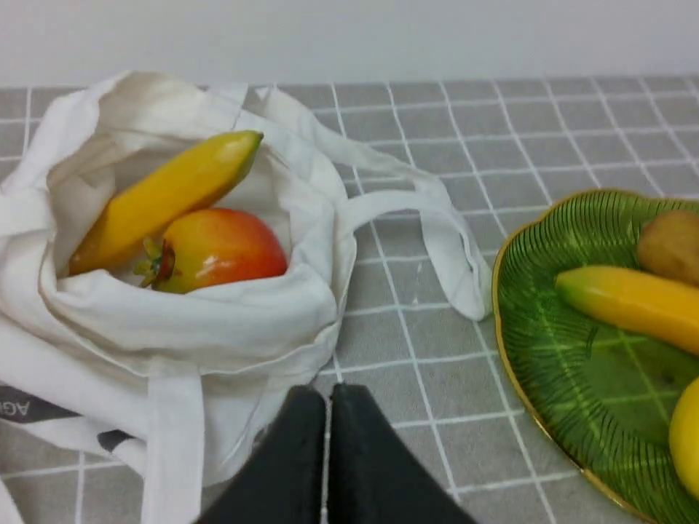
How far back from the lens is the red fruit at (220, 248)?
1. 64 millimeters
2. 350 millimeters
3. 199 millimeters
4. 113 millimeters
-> 2
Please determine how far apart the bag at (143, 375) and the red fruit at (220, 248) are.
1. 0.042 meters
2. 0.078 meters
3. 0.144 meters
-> 2
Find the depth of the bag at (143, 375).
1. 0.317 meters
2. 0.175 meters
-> 1
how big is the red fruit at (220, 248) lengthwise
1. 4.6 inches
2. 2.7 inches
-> 2
